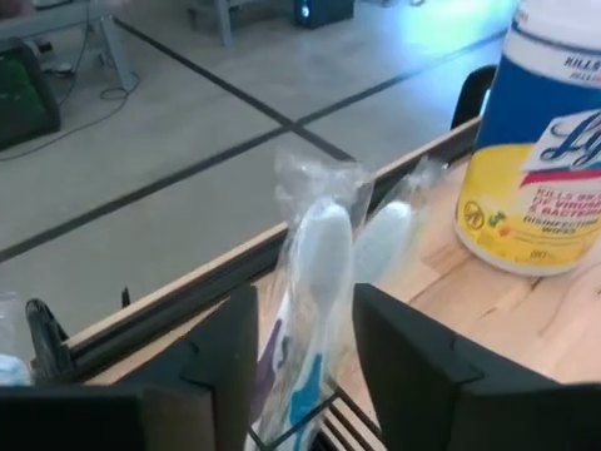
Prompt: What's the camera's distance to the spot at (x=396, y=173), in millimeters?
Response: 431 mm

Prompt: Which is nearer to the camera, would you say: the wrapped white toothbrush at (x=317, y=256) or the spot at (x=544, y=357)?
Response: The wrapped white toothbrush at (x=317, y=256)

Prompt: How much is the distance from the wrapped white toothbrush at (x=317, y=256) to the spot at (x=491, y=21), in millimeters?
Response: 4035 mm

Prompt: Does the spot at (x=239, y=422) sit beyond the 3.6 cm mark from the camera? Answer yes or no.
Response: Yes

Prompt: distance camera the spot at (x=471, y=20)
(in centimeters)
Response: 347.4 cm

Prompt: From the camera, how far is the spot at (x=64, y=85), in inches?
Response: 112.8 in

